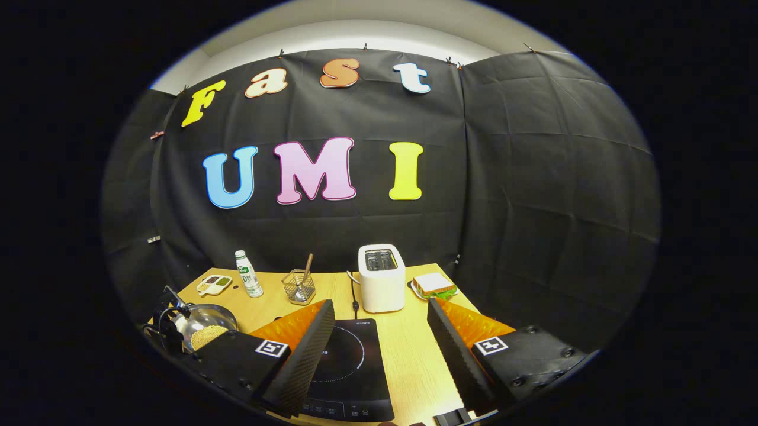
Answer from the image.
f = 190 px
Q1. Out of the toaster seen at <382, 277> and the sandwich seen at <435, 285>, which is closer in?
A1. The toaster.

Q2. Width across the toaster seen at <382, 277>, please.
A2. About 12.3 cm.

